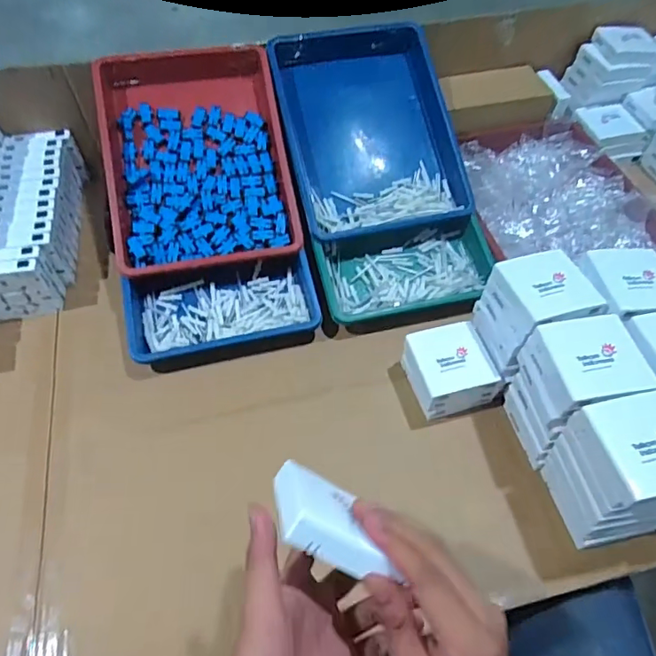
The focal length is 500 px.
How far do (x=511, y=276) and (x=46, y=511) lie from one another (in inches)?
21.74

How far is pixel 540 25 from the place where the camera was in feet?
2.898

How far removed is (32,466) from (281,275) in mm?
372

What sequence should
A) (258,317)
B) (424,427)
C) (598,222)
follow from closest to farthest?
(424,427) < (258,317) < (598,222)

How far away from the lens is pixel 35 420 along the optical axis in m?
0.584

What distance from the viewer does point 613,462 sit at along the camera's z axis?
41.5cm

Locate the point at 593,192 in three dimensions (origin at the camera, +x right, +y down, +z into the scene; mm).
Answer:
(391, -199, 734)

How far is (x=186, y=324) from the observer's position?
0.644 metres

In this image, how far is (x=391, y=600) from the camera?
0.305 metres

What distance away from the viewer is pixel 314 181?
697 mm

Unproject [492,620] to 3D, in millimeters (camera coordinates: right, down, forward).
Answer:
(98, 175, 298)

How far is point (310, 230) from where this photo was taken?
26.37 inches

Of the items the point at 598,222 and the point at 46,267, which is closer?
the point at 46,267

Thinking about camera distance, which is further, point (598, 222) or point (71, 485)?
point (598, 222)

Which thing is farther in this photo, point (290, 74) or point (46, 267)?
point (290, 74)

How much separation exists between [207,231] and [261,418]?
0.257m

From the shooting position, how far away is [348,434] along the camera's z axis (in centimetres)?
61.3

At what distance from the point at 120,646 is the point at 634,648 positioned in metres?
0.484

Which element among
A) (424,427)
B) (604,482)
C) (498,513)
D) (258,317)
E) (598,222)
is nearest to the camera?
(604,482)

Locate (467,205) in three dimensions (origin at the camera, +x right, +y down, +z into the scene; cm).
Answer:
(19.7, -17.3, 70.2)

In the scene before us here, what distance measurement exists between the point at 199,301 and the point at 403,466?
334 mm

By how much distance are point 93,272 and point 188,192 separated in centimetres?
18.4

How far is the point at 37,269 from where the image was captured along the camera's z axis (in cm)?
62.2
